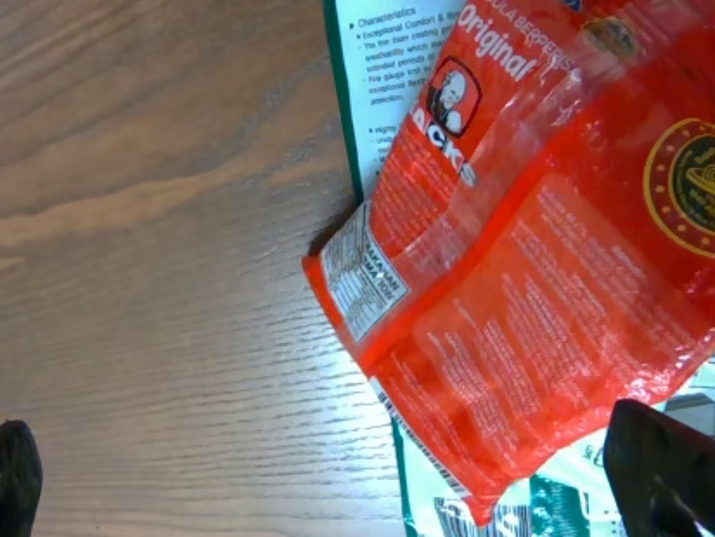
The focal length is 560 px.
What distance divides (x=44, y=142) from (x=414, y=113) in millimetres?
183

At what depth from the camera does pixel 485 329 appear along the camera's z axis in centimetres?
14.0

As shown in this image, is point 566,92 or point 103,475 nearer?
point 566,92

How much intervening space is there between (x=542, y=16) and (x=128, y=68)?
6.62 inches

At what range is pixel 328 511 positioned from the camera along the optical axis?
27.2 centimetres

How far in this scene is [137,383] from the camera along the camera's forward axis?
10.86 inches

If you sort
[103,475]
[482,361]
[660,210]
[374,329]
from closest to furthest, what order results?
[660,210]
[482,361]
[374,329]
[103,475]

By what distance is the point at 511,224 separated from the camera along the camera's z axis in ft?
0.426

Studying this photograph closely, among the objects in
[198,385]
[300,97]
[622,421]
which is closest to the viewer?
[622,421]

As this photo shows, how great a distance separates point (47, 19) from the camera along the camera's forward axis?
0.729 ft

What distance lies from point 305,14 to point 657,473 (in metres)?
0.177

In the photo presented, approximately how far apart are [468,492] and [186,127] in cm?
16.9

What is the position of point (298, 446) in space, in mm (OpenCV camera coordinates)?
(-28, 83, 263)

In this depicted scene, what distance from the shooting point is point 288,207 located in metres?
0.224

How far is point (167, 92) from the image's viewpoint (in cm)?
22.0

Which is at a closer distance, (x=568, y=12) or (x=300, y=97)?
(x=568, y=12)

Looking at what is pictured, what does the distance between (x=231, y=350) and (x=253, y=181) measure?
81 mm

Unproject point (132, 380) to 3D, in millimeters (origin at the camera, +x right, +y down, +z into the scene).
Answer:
(-114, 56, 276)

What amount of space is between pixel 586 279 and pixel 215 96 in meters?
0.157

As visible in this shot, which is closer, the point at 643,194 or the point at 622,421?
the point at 622,421

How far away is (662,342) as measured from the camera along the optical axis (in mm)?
114

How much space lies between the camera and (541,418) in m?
0.133

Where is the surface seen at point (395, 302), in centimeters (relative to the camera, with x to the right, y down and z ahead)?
(1.0, 0.9, 15.9)
